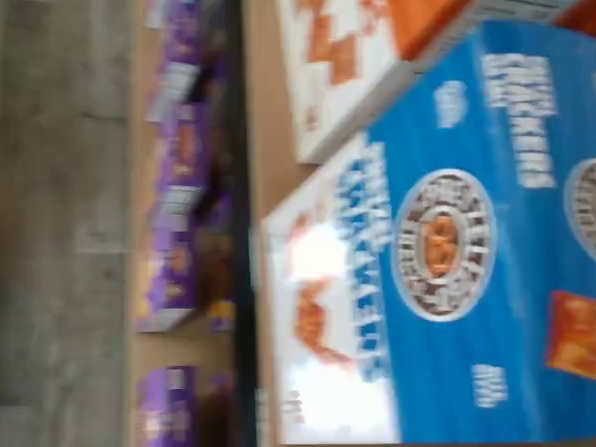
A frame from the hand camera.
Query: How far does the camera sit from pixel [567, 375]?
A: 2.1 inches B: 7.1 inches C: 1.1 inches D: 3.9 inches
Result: B
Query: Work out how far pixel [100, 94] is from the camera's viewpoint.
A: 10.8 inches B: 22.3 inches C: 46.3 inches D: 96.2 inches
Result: C
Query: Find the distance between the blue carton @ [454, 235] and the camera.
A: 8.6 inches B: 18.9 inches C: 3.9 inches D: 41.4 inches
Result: A
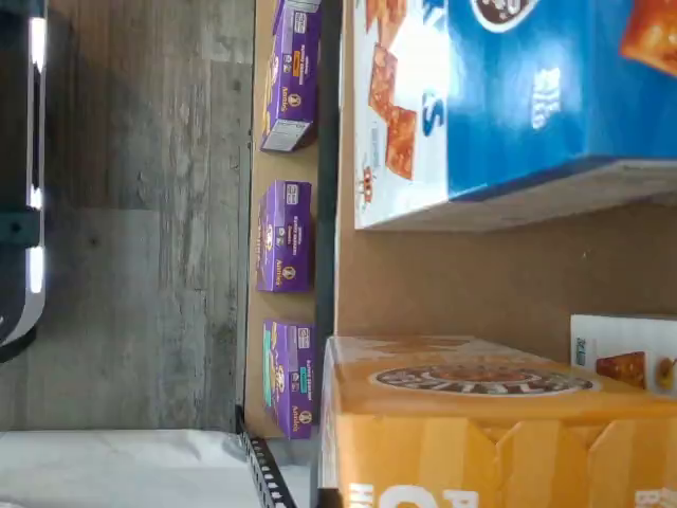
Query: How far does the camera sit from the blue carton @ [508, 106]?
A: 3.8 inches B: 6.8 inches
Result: B
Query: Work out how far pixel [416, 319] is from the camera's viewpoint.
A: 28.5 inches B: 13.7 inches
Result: B
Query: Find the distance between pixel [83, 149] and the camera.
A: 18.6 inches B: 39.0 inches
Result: B
